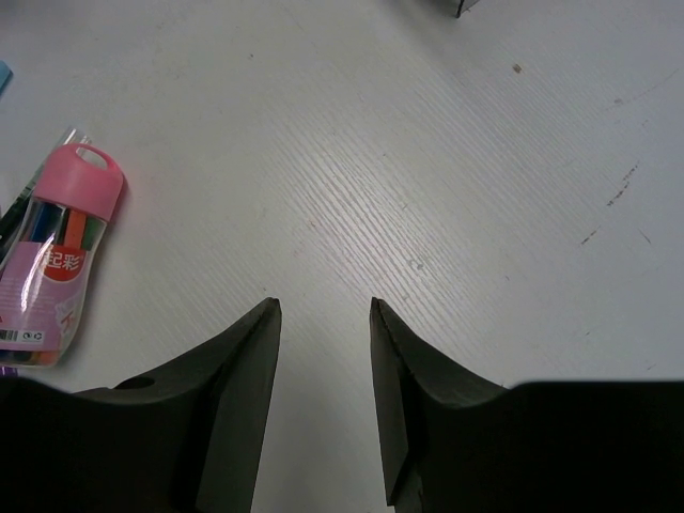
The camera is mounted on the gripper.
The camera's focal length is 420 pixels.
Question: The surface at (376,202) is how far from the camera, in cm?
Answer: 28 centimeters

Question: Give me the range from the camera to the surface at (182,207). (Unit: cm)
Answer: 28 centimeters

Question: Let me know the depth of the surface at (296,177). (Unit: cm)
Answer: 28 centimeters

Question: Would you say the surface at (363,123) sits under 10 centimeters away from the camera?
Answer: no

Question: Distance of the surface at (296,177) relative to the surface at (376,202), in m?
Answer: 0.06 meters

